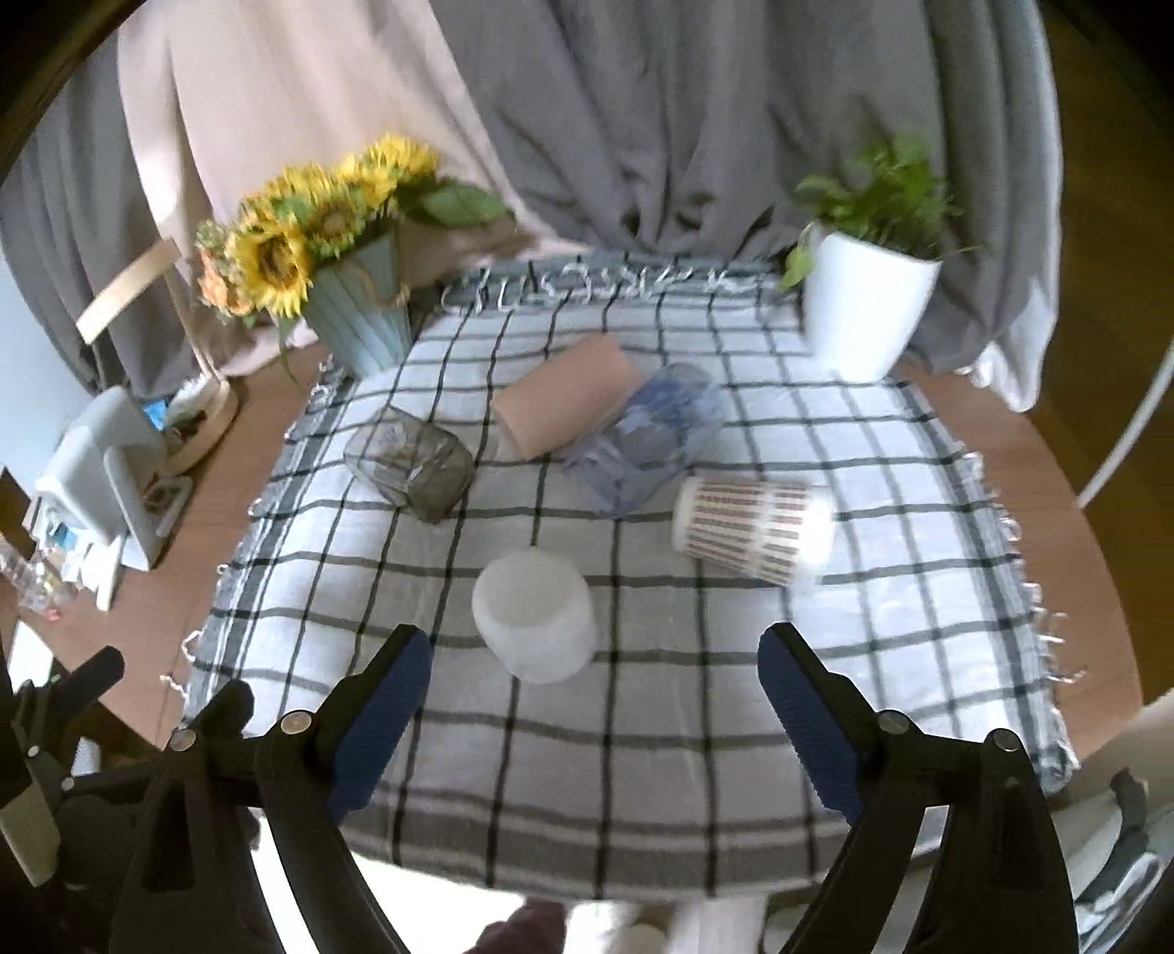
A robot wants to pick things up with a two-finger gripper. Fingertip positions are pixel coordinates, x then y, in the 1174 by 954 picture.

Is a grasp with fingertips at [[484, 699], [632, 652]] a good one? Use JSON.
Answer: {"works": false, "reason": "slips"}

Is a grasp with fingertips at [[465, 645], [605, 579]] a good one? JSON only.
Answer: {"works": true}

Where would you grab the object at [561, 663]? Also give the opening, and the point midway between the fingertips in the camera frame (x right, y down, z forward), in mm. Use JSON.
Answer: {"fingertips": [[473, 652], [604, 587]], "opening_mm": 84, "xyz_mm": [-31, 66, 249]}

